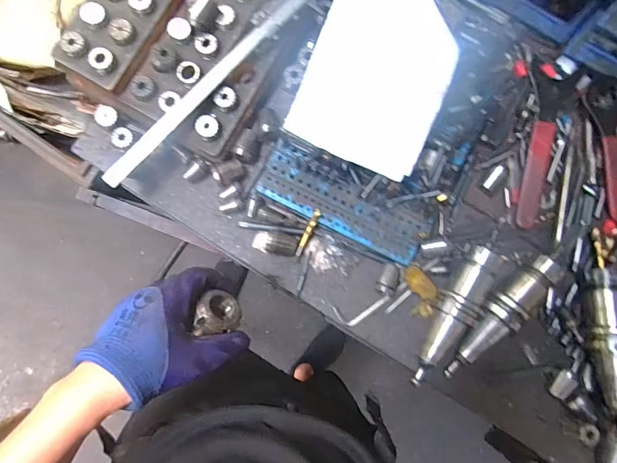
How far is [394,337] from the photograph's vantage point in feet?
1.74

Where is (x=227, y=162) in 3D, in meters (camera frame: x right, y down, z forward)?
(-0.108, -0.093, 0.525)

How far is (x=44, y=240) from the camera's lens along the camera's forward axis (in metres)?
1.29

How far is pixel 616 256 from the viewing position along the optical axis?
1.720 ft

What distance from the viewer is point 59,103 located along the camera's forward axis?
0.83m

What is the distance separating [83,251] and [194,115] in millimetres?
1033

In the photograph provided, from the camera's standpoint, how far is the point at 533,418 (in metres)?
0.52

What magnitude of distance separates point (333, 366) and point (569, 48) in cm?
104.7

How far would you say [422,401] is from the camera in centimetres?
124.5

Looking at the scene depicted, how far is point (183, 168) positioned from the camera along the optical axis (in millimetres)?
533

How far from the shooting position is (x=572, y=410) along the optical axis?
0.50 metres

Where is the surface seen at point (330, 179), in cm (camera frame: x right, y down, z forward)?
(2.9, -6.9, 52.1)

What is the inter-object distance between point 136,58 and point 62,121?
1.315 feet

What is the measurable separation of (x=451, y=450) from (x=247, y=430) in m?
1.12

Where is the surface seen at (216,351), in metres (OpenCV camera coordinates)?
(-0.083, 0.109, 0.353)

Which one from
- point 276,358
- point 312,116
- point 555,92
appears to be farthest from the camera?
point 276,358

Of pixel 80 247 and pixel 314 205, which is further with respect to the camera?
pixel 80 247

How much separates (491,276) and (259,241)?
0.30 meters

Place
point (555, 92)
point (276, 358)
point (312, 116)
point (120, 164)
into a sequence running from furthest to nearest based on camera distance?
point (276, 358) > point (555, 92) > point (120, 164) > point (312, 116)

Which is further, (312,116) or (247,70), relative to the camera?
(247,70)

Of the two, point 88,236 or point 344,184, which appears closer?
point 344,184

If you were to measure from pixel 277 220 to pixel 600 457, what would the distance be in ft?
1.70

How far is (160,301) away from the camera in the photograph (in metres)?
0.33
